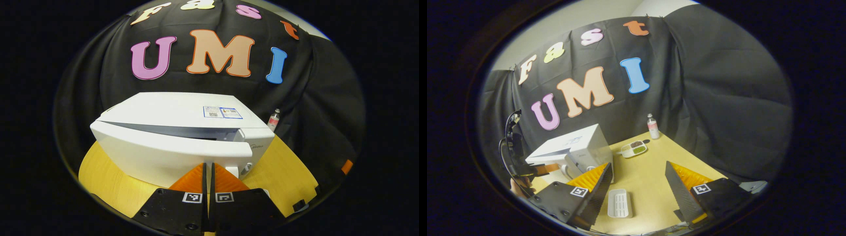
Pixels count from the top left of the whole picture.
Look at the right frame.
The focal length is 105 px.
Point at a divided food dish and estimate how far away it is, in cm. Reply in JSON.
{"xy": [632, 149], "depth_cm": 64.2}
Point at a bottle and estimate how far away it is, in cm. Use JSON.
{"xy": [652, 126], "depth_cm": 66.4}
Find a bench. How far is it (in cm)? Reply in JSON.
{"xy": [652, 170], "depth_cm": 42.7}
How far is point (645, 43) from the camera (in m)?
0.638
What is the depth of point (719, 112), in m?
0.556
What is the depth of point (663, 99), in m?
0.801
